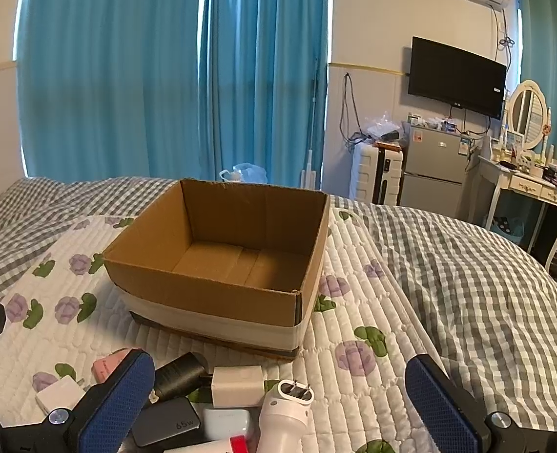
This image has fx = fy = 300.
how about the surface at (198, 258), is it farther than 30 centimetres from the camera yes
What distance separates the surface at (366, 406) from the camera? The camera is 22.9 centimetres from the surface at (366, 406).
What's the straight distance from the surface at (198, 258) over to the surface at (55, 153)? Roughly 102.4 centimetres in a straight line.
